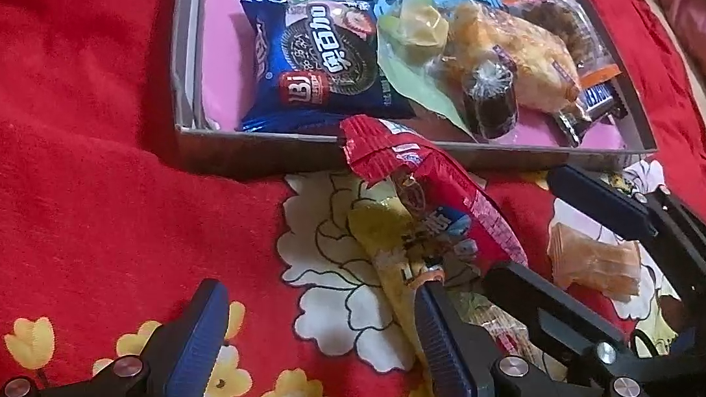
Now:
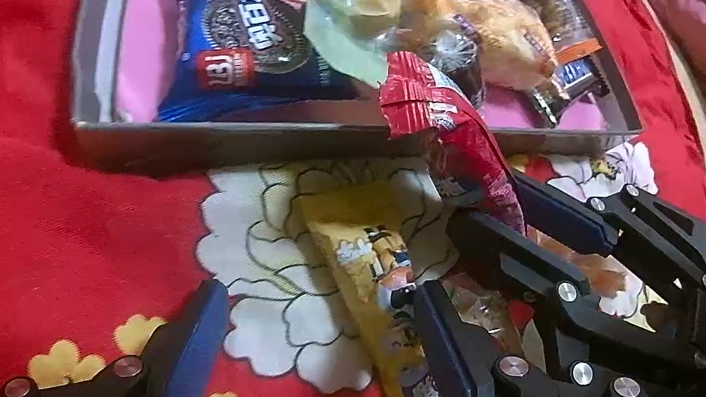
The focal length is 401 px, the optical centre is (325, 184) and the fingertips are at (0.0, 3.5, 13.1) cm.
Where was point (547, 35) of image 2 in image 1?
[572, 63]
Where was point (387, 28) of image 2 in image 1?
[435, 55]
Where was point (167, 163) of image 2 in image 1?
[254, 168]
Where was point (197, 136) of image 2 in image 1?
[284, 146]
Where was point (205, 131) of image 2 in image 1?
[292, 141]
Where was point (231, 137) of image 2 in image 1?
[311, 148]
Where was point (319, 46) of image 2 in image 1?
[385, 72]
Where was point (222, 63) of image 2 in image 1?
[302, 83]
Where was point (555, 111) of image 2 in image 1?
[578, 131]
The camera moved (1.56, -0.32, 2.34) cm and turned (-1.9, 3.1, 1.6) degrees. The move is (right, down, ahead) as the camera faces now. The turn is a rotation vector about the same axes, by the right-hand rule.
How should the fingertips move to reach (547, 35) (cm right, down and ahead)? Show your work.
In image 1: (572, 63)
Lens distortion: significant, but it mostly cancels in the depth
Corrected for the turn = (572, 63) rotated by (1.9, -3.1, -1.6) degrees = (542, 46)
Disparity in y = 46 - 35 = 11 px
Pixels from centre = 46 - 184 = -138 px
Depth = (focal length * move down - pixels from centre * move ahead) / disparity = (401 * (-0.32) - (-138) * 2.34) / 11 = (-128.32 - (-322.92)) / 11 = 194.6 / 11 = 17.7 cm
Right of the camera: about 11.7 cm
Down from the camera: about -7.8 cm
Offset = (right, down, depth) - fingertips = (11.7, -7.8, 17.7) - (0.0, 3.5, 13.1) = (11.7, -11.3, 4.6) cm
Between the fingers? no
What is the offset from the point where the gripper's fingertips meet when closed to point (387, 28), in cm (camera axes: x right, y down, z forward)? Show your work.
In image 1: (435, 55)
Lens distortion: too large to triangulate
Depth: about 16.2 cm
Right of the camera: about 2.7 cm
Down from the camera: about -6.7 cm
Offset = (right, down, depth) - fingertips = (2.7, -6.7, 16.2) - (0.0, 3.5, 13.1) = (2.7, -10.2, 3.1) cm
Between the fingers? no
